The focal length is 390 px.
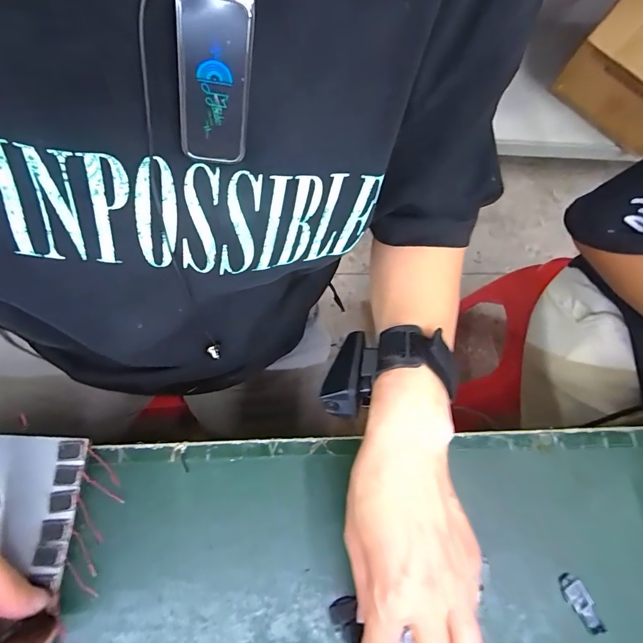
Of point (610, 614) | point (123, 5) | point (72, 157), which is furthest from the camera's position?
point (610, 614)

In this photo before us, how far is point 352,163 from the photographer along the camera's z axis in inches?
8.10

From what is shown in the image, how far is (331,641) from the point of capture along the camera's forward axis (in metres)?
0.270

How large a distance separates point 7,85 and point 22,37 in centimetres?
2.0

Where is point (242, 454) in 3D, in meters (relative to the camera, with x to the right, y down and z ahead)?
(-0.061, 0.102, 0.300)

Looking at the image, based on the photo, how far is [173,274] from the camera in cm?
21.8

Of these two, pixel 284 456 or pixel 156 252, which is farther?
pixel 284 456

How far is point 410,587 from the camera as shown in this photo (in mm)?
214

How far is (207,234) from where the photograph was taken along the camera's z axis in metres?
0.201

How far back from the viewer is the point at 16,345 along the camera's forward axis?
17.00 inches

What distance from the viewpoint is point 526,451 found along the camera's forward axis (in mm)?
331

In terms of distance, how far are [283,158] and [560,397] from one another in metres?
0.567

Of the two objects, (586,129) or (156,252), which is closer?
(156,252)

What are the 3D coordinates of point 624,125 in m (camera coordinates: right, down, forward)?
(0.807, -0.527, 1.053)

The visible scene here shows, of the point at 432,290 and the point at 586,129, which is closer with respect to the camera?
the point at 432,290

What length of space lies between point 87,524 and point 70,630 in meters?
0.062

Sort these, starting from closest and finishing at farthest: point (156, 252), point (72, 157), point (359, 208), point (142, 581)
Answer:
point (72, 157) → point (156, 252) → point (359, 208) → point (142, 581)

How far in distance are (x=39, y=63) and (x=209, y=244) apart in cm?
9.7

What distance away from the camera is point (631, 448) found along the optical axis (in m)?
0.343

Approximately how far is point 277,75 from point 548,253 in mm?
1273

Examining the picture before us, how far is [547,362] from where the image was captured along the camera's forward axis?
23.15 inches

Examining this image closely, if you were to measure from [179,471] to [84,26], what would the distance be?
0.886 feet

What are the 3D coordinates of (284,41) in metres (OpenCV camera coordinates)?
(-0.015, -0.109, 0.148)
